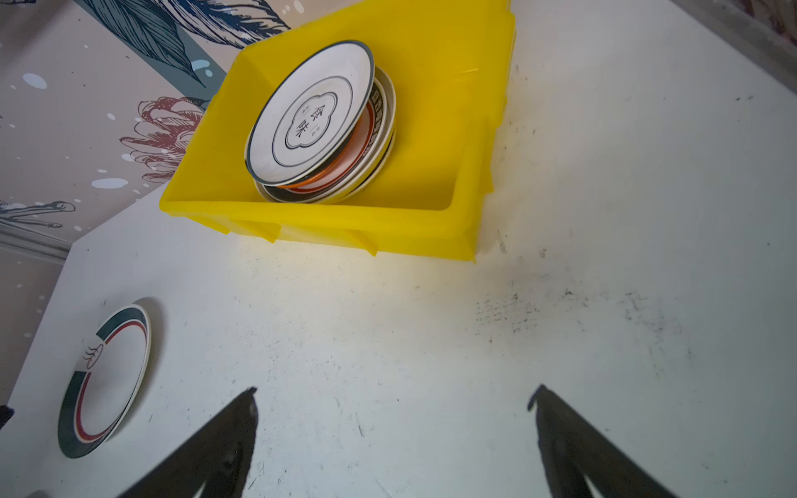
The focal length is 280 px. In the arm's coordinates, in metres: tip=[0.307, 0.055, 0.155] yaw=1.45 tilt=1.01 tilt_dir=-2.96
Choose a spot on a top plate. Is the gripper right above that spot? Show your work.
Top plate: at (308, 116)
Where the gripper would land: (477, 400)
Gap right in the image ≈ -0.138 m
Gap up in the image ≈ 0.271 m
Image right, in the arm's axes = (cos(yaw), sin(yaw)) = (cos(1.45), sin(1.45)) = (0.121, 0.993)
Image up, in the arm's axes = (-sin(yaw), cos(yaw)) = (-0.993, 0.121)
Move = gap right × image right + gap up × image up = -0.138 × (0.121, 0.993) + 0.271 × (-0.993, 0.121) = (-0.286, -0.104) m
Goal = tip + move = (0.307, 0.055) + (-0.286, -0.104) = (0.021, -0.049) m
Length of the move = √((-0.286)² + (-0.104)²) = 0.304 m
Lined up (within 0.02 m)? 0.304 ≥ 0.02, so no
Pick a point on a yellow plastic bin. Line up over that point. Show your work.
Yellow plastic bin: at (441, 45)
Where the gripper would land: (477, 400)
Gap right in the image ≈ 0.017 m, after correcting for the viewing angle (in raw pixels, the point is left of the landing spot)
Gap up in the image ≈ 0.324 m
Image right, in the arm's axes = (cos(yaw), sin(yaw)) = (cos(1.45), sin(1.45)) = (0.121, 0.993)
Image up, in the arm's axes = (-sin(yaw), cos(yaw)) = (-0.993, 0.121)
Move = gap right × image right + gap up × image up = 0.017 × (0.121, 0.993) + 0.324 × (-0.993, 0.121) = (-0.320, 0.056) m
Goal = tip + move = (0.307, 0.055) + (-0.320, 0.056) = (-0.013, 0.111) m
Length of the move = √((-0.320)² + 0.056²) = 0.325 m
Lined up before moving (within 0.02 m)? 0.325 ≥ 0.02, so no
